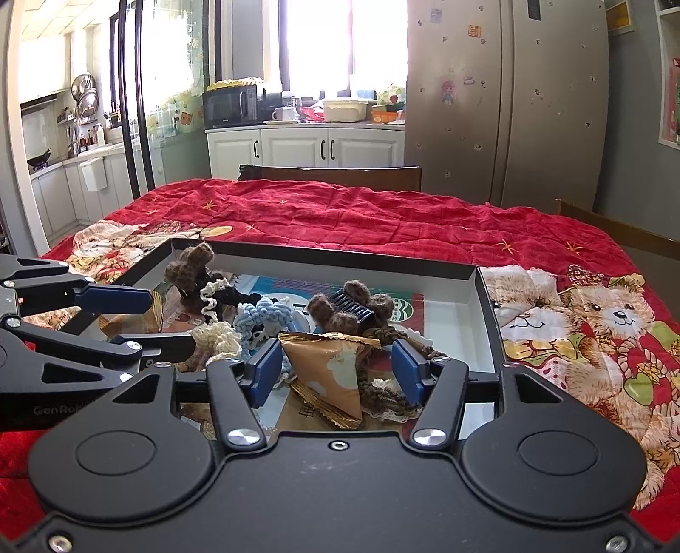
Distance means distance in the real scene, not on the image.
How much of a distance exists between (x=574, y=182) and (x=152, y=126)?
7.608ft

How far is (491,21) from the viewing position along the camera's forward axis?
0.853 metres

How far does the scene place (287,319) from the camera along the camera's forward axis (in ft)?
0.722

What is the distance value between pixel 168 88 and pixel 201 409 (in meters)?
2.208

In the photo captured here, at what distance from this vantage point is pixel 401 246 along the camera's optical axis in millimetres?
370

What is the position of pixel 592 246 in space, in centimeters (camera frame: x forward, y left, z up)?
(36.2, -38.1, 3.3)

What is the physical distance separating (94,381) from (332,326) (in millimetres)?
151

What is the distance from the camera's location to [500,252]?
0.354 m

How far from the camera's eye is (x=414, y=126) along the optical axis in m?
1.192

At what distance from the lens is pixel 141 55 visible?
1.258 metres

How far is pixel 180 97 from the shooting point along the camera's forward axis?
1.751 metres

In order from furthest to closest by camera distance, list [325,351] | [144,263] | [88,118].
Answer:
[88,118] → [144,263] → [325,351]

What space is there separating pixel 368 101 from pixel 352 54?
45.6cm

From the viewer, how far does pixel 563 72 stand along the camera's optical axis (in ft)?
2.777

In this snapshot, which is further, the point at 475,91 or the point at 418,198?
the point at 475,91

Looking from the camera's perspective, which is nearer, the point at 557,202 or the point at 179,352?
the point at 179,352

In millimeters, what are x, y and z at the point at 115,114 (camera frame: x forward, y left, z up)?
(2551, 2469, 1705)
